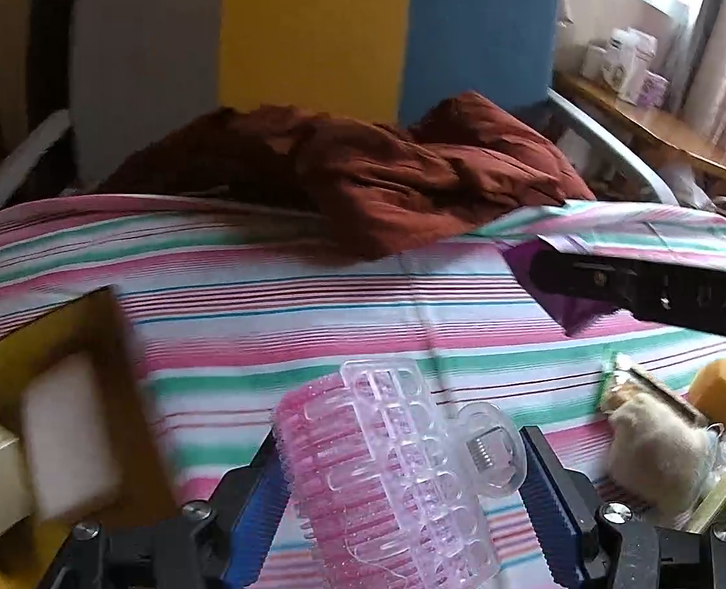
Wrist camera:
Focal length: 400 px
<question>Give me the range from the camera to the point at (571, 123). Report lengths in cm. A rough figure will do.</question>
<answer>~76 cm</answer>
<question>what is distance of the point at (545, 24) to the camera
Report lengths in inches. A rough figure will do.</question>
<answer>~28 in</answer>
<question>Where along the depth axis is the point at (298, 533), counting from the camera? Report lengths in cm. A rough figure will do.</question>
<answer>~17 cm</answer>
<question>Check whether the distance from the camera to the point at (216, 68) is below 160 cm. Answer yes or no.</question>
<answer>yes</answer>
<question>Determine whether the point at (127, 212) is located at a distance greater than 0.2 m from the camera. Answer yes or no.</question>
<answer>yes</answer>
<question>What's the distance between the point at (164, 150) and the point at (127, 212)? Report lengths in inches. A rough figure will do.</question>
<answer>~8 in</answer>
